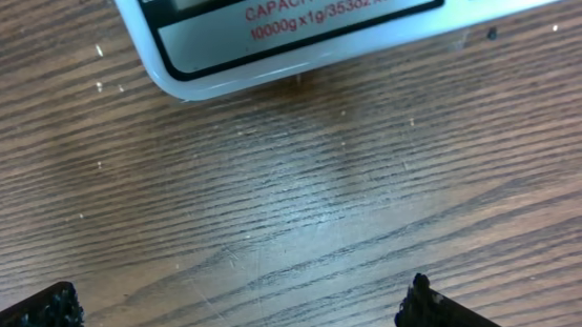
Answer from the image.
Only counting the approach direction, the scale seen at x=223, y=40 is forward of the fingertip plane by 0.020 meters.
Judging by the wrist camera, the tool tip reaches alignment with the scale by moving up.
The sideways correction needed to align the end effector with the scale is 0.005 meters left.
